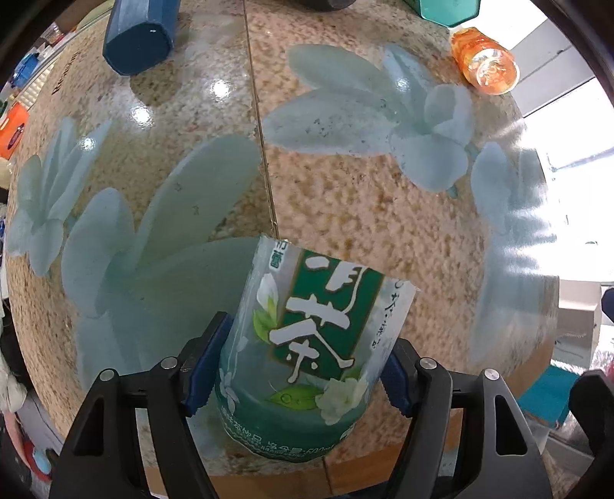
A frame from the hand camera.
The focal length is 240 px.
* **the surface at 484,335 observed depth:** 14 centimetres
* **the surface at 471,255 camera depth:** 14 centimetres
* **depth at the surface at 434,368:** 7 centimetres
* **dist the surface at 471,255 to the surface at 377,76:** 15 centimetres
* **the surface at 377,76 depth (from camera):** 14 centimetres
* **spatial distance the surface at 187,236 to the surface at 238,190:** 4 centimetres
